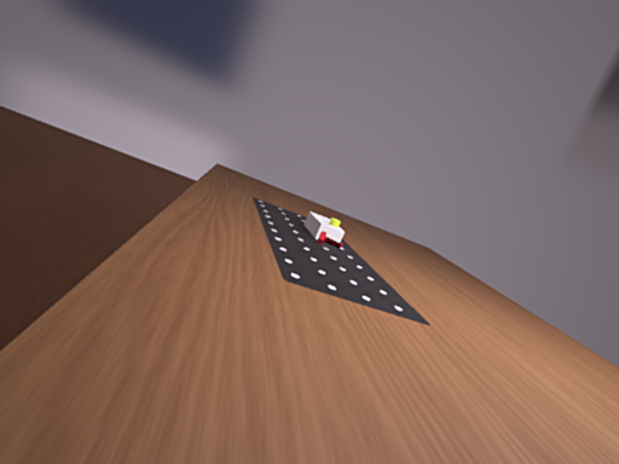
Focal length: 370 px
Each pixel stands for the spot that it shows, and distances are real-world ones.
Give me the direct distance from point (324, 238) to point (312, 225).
Roughly 9.3cm.

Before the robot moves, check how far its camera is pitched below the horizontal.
Roughly 10°.

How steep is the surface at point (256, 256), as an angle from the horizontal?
Roughly 0°.

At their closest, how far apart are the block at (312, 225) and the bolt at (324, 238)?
Roughly 2.0cm.

